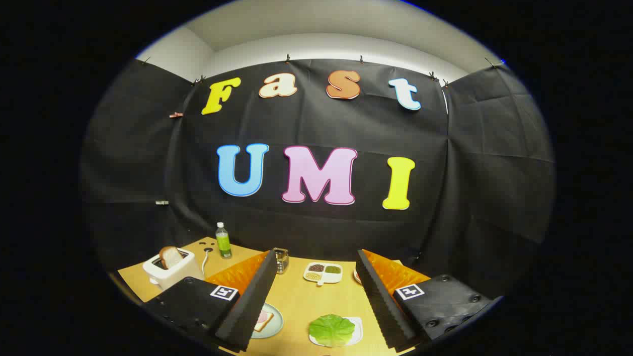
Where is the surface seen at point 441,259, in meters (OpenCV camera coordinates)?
(0.734, 0.538, 0.637)

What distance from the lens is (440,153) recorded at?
77.7 centimetres

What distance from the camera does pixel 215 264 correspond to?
57.6 cm

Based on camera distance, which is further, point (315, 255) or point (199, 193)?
point (199, 193)

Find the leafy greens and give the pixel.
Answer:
(331,329)

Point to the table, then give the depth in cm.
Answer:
(305,299), 43.0 cm

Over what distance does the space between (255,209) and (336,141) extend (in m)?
0.605

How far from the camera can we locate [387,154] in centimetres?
79.7

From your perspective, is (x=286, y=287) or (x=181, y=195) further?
(x=181, y=195)

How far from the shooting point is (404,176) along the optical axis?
0.790m

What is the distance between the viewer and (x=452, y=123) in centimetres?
72.9

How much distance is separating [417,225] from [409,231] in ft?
0.205

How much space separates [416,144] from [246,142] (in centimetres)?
95.8

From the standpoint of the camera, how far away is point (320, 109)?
2.698 feet

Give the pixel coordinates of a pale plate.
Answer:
(274, 327)

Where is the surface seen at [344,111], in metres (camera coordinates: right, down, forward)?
(0.150, -0.410, 0.814)

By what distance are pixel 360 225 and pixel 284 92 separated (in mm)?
963

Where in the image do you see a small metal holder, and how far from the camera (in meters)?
(281,260), 0.607 meters

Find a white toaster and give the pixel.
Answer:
(170,271)

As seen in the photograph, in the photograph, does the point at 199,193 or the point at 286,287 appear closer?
the point at 286,287

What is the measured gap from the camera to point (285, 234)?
839 mm

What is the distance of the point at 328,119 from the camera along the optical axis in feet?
2.682

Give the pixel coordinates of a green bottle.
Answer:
[224, 241]
